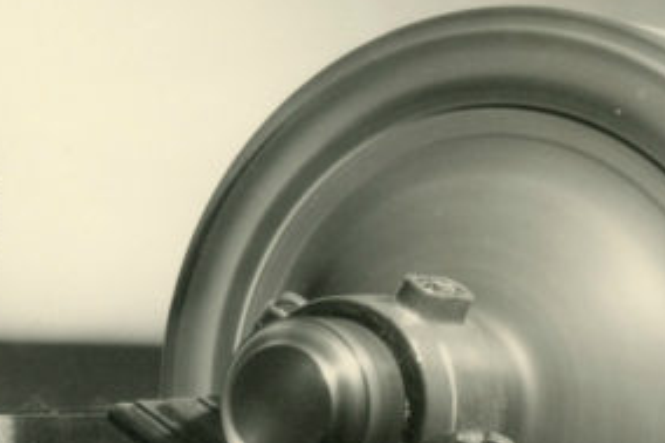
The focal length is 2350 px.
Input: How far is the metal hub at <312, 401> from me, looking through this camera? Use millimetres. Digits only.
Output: 2098
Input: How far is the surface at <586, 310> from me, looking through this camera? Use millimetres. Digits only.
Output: 2334
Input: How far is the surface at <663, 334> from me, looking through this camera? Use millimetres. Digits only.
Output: 2315
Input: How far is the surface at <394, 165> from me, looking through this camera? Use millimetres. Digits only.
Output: 2513
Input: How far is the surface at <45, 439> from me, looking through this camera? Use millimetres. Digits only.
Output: 3006
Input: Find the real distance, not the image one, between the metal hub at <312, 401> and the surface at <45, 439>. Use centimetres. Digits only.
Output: 96.8
